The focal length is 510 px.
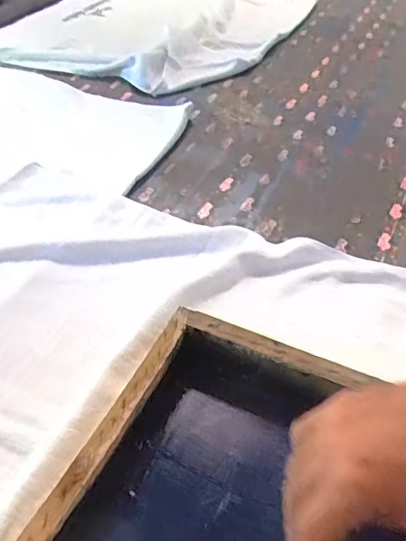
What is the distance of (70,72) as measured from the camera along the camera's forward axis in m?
1.182

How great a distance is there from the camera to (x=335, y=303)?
0.610 m

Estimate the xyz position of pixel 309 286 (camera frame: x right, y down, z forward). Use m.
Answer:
(0.131, 0.020, 0.629)

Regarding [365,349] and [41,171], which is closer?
[365,349]

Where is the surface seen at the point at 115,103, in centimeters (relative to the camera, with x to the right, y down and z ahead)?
(-17.4, -33.1, 103.2)

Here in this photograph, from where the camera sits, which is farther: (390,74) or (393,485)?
(390,74)

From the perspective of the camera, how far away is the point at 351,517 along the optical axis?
0.302m

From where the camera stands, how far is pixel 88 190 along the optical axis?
0.802 metres

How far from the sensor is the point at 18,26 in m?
1.452

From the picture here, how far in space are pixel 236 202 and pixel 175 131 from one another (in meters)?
0.236

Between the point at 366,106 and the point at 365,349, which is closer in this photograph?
the point at 365,349

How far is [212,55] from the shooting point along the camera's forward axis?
3.945ft

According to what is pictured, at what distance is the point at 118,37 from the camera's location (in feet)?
4.795

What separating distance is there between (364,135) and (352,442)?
0.723m

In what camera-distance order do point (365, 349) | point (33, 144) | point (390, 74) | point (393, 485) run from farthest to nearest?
point (390, 74) → point (33, 144) → point (365, 349) → point (393, 485)

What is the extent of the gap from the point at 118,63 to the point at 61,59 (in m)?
0.157

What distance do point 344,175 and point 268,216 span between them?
0.543ft

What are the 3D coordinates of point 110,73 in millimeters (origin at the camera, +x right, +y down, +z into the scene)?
(-203, -432, 1146)

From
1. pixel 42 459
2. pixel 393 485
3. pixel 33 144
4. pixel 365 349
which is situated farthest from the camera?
pixel 33 144

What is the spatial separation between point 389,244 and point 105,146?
501 millimetres

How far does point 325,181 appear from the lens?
80.8 cm

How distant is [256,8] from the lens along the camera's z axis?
142.1 centimetres

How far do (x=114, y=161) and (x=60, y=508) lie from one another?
1.935 feet
